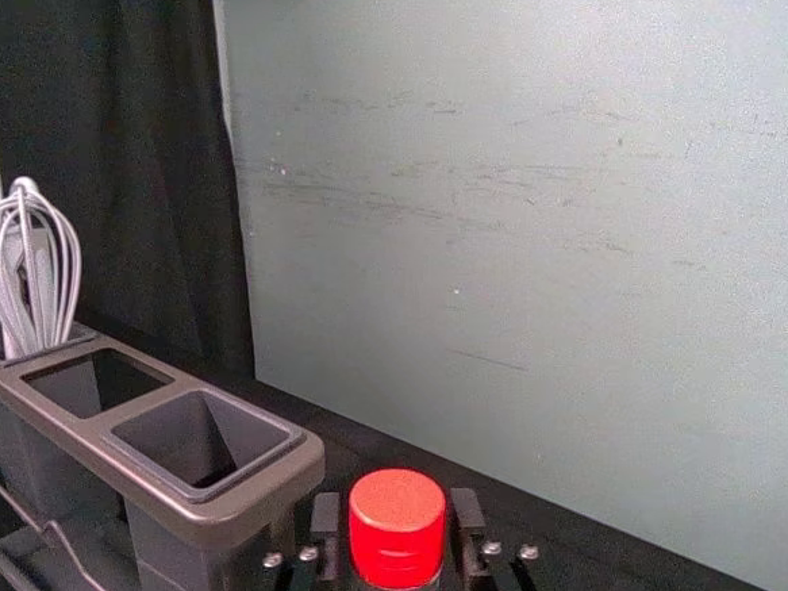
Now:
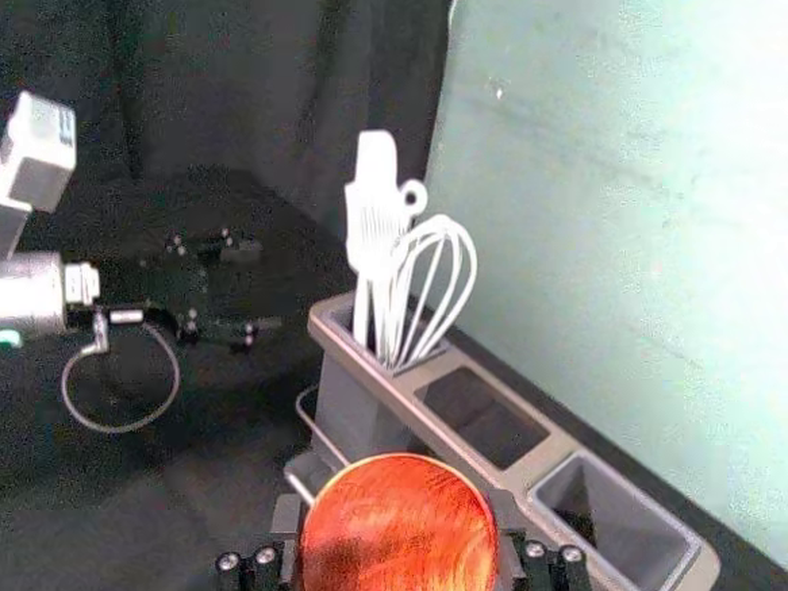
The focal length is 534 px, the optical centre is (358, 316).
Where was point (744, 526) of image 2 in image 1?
[624, 521]
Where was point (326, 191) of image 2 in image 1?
[150, 300]
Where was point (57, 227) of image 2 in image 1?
out of view
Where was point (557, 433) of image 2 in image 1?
[184, 379]
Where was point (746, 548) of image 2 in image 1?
[550, 509]
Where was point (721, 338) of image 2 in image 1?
[529, 335]
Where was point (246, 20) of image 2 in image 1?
[16, 148]
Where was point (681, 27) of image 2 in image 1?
[396, 77]
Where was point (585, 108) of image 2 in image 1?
[352, 163]
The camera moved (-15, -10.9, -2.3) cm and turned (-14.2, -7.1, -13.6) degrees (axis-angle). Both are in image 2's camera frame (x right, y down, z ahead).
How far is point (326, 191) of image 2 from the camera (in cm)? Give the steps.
Same point in image 1: (150, 300)
Lens distortion: small
With the camera's turn undone = (150, 300) rotated by (14.2, 7.1, 13.6) degrees = (240, 126)
Shift in x = 240 - 326 = -86 px
Pixels from centre = 240 - 358 = -118 px
Depth = (focal length · move right - pixels from centre · move ahead) / shift = (534 · (-15) - (-118) · (-2.3)) / (-86) = (-8010 - 271.4) / (-86) = -8281.4 / (-86) = 96.3 cm
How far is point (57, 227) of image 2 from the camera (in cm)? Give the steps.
Same point in image 1: out of view, so can't triangulate
Estimated depth ≈ 63.9 cm
